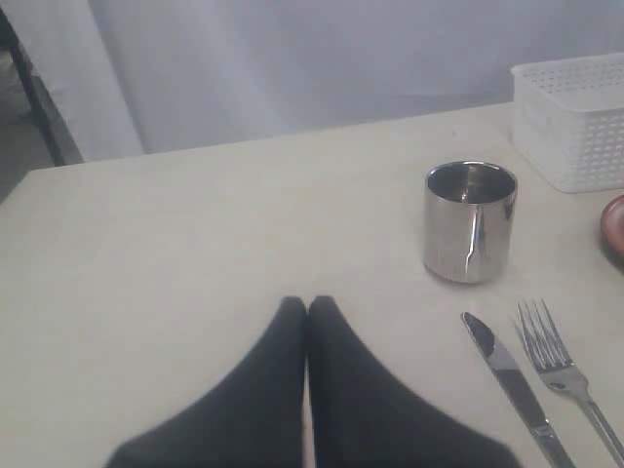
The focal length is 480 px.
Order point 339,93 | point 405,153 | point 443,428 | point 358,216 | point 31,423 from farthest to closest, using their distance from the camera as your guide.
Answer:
1. point 339,93
2. point 405,153
3. point 358,216
4. point 31,423
5. point 443,428

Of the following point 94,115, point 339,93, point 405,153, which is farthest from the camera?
point 339,93

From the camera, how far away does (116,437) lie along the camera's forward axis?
294 mm

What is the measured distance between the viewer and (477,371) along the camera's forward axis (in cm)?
30.8

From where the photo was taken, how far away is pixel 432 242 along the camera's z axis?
14.45 inches

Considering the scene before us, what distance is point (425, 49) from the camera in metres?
0.93

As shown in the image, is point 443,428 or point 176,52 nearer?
point 443,428

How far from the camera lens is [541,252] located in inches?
15.79

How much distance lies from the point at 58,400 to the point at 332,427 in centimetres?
32.3

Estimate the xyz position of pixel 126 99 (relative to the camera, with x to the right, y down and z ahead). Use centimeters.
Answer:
(-32.6, -20.1, 86.1)

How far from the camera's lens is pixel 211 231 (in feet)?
1.56

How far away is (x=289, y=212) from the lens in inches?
19.46

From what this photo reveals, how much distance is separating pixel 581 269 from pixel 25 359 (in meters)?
0.43

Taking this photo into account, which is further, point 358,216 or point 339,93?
point 339,93

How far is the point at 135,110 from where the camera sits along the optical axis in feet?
2.80

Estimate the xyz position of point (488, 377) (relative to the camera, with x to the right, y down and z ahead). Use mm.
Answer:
(112, 103, 303)

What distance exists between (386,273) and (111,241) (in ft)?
0.90

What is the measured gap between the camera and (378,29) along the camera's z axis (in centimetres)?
89.0

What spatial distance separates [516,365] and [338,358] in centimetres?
26.5

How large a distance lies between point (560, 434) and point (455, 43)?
2.679 ft

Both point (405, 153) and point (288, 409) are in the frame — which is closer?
point (288, 409)

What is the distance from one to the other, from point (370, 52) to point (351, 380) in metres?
0.90

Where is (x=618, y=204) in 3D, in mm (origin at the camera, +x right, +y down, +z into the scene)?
(242, -7, 381)
